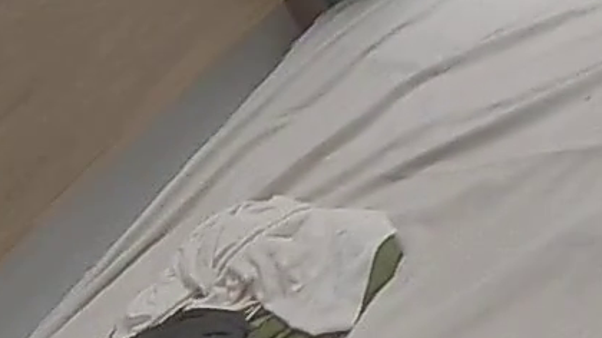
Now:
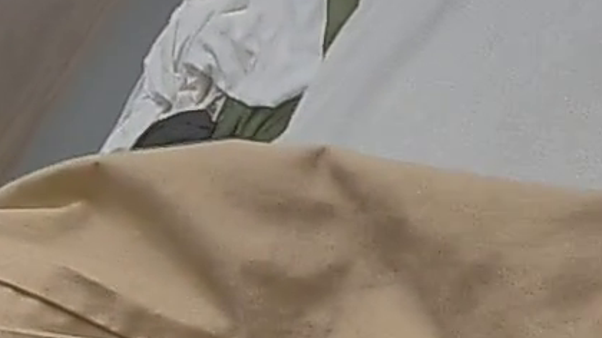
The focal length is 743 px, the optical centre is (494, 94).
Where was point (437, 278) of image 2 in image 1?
out of view
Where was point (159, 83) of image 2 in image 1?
[196, 273]
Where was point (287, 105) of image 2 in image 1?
[326, 337]
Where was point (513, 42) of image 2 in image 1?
out of view
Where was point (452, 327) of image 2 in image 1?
out of view
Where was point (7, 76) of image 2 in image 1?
[5, 190]
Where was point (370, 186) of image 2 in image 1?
out of view
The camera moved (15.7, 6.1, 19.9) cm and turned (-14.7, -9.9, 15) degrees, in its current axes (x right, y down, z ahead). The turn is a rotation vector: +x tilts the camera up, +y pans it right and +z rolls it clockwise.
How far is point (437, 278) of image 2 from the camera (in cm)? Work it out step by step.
In image 1: out of view, so can't triangulate
Depth ≈ 19.4 cm
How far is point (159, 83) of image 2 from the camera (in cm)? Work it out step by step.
In image 1: (196, 273)
Lens distortion: too large to triangulate
Depth ≈ 67.4 cm
